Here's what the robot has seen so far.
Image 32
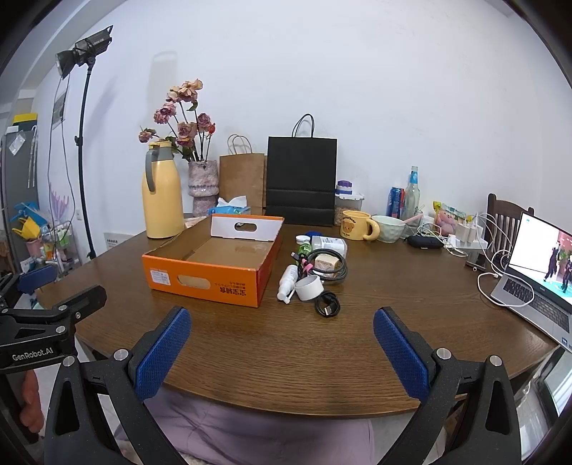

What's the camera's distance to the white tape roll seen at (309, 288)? 13.5 inches
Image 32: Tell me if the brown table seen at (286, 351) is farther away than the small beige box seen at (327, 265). no
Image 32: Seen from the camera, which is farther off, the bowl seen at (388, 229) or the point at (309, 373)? the bowl seen at (388, 229)
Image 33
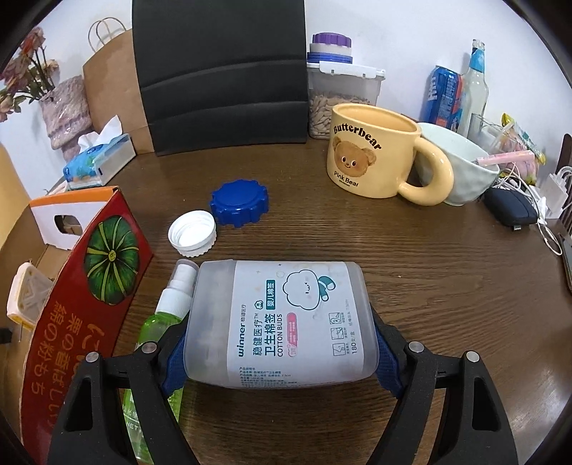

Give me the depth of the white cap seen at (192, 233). 6.3 inches
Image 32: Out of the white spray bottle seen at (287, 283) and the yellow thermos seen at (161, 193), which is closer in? the white spray bottle
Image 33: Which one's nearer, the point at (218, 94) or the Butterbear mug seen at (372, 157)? the Butterbear mug seen at (372, 157)
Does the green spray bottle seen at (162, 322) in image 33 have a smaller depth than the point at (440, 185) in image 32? yes
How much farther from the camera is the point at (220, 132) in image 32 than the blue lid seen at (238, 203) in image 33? 26.0 inches
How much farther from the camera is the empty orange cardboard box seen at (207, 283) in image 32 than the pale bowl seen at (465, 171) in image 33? 7.2 inches
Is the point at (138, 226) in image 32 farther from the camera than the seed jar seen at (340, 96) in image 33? yes
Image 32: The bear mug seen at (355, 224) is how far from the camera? 25.5 inches
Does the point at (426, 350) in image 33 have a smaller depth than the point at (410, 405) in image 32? yes
